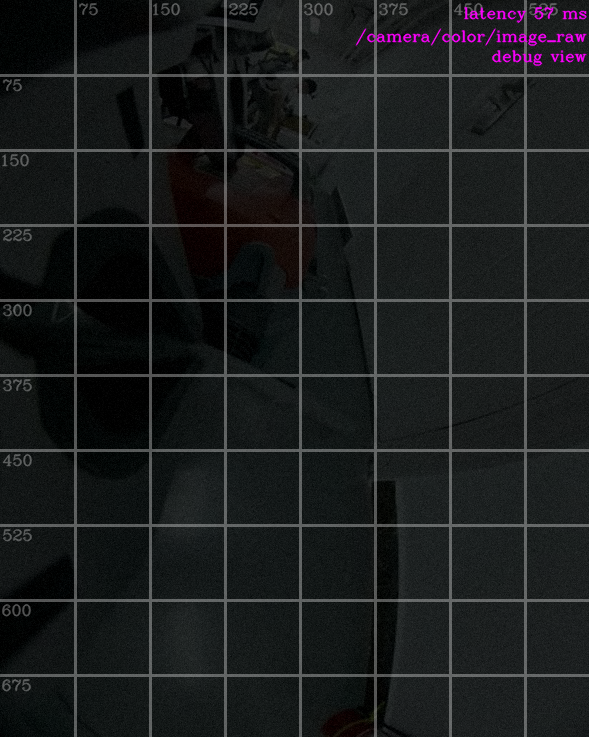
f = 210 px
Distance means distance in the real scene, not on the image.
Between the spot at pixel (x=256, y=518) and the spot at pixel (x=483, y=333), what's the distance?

approximately 0.663m

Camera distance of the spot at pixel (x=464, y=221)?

approximately 0.429m

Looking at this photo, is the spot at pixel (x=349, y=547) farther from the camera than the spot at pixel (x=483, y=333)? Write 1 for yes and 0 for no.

1

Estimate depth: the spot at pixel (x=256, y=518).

approximately 0.436m

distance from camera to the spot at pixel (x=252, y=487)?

approximately 0.463m

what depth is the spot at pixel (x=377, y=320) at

approximately 0.732m

